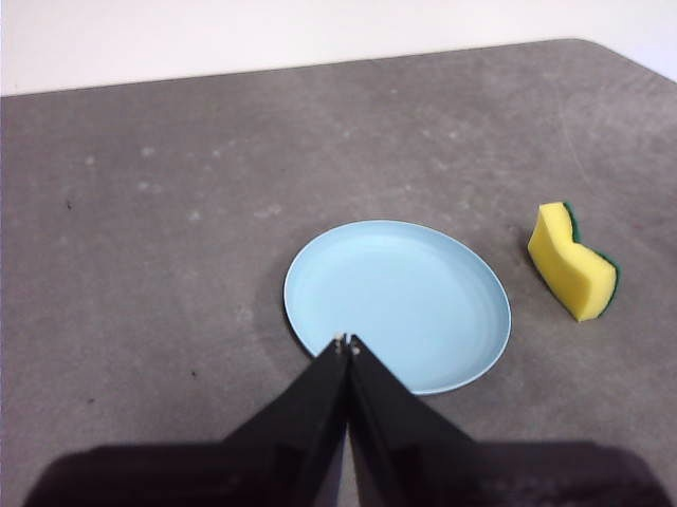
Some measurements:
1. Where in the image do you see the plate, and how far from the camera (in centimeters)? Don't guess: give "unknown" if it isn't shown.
<397, 303>, 45 centimeters
